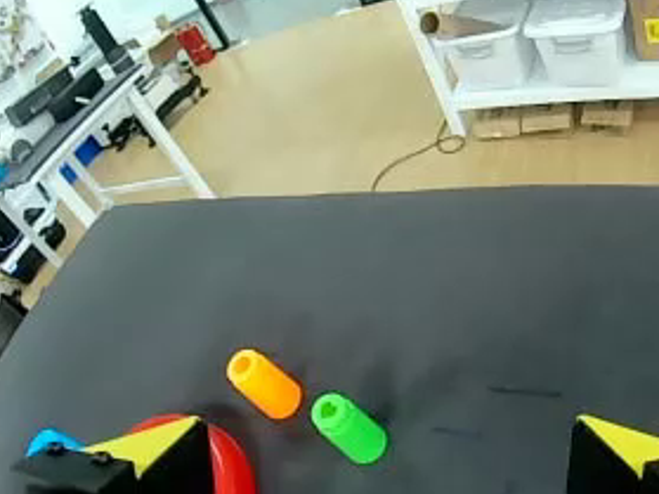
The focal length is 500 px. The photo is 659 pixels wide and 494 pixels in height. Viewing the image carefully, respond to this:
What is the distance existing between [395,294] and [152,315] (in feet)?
0.962

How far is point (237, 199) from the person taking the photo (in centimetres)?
60.4

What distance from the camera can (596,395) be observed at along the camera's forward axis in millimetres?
249

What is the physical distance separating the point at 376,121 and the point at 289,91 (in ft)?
3.109

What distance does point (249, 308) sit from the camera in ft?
1.496

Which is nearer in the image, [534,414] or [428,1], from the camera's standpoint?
[534,414]

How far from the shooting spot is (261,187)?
2175 mm

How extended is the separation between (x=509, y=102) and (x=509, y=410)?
4.631ft

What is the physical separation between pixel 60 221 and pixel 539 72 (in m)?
3.327

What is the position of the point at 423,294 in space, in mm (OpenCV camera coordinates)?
(70, 35, 368)

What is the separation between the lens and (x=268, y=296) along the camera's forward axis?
1.489ft

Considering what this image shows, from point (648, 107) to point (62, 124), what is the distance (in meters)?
2.149

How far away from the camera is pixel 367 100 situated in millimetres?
2264

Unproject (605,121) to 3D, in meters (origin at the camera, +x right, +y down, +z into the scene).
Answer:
(0.821, -0.387, 1.310)

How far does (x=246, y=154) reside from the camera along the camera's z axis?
8.168ft

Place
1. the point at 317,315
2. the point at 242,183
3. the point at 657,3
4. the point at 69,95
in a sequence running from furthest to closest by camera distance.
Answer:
the point at 242,183
the point at 69,95
the point at 657,3
the point at 317,315

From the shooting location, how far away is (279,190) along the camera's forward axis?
2077 millimetres

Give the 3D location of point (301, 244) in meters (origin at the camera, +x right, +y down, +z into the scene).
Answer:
(-0.027, -0.002, 0.483)

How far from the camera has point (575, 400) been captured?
0.255 metres

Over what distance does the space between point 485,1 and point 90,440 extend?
161.0 centimetres

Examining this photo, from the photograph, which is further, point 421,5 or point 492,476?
point 421,5

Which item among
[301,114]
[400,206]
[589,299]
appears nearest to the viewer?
[589,299]

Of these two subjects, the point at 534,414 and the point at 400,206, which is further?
the point at 400,206
